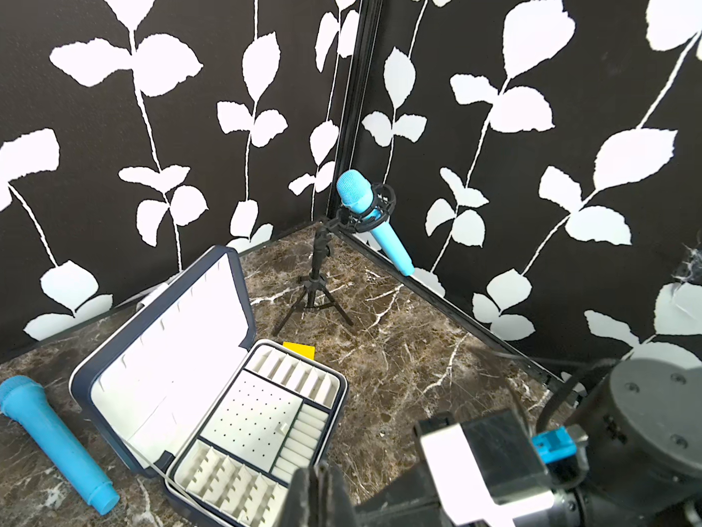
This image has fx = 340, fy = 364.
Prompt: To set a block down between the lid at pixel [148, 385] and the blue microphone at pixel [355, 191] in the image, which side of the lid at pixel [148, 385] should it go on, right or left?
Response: right

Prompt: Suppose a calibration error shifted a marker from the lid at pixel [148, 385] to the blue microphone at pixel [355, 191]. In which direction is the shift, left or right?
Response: right

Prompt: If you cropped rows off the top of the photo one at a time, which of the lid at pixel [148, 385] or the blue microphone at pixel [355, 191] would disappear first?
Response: the blue microphone

